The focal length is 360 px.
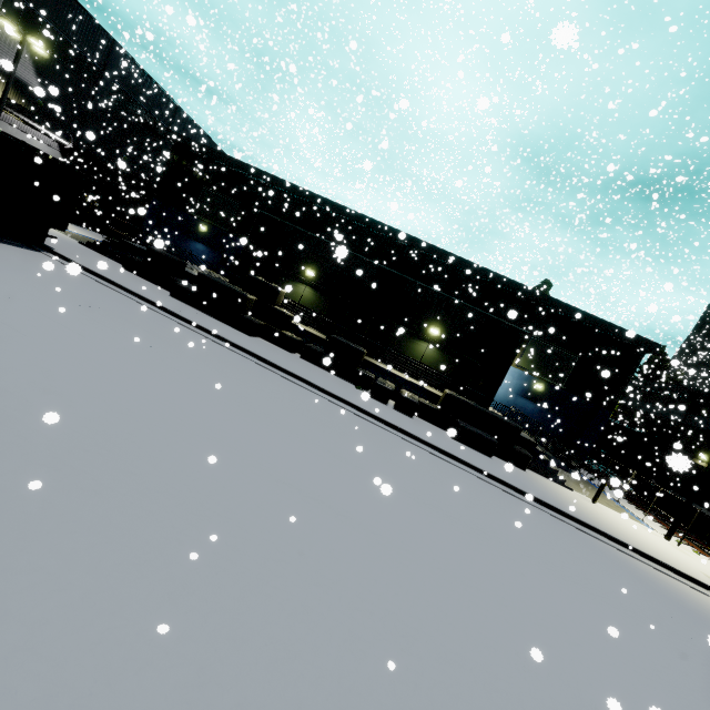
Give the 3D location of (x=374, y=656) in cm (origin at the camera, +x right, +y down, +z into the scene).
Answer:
(23, 350, 412)

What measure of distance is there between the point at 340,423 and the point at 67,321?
832 centimetres

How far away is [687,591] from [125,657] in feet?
53.9

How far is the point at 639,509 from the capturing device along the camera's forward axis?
22.0m

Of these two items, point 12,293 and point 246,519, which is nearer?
point 246,519

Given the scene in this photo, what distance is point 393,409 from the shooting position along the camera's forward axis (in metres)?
16.8

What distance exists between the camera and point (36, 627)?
294 cm

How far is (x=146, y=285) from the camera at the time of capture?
724 inches

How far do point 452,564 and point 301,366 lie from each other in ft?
37.1

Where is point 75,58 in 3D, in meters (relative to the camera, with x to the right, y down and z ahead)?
(-21.34, -22.70, 27.16)

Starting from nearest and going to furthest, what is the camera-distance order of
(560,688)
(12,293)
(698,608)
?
(560,688) → (12,293) → (698,608)

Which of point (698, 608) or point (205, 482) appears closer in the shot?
point (205, 482)

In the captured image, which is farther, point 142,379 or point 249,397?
point 249,397

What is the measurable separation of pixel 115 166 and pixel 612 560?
43.2 meters

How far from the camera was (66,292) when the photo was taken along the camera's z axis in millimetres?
12016

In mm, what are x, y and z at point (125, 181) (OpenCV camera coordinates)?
(-22021, -16689, 34125)

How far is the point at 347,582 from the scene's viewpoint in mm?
5062

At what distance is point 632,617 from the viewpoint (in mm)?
8133

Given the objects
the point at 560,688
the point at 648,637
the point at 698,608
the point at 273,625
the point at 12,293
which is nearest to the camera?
the point at 273,625

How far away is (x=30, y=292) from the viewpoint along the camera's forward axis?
34.3ft

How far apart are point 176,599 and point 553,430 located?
1148 inches

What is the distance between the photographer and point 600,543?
1252 centimetres

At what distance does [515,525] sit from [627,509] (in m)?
15.9
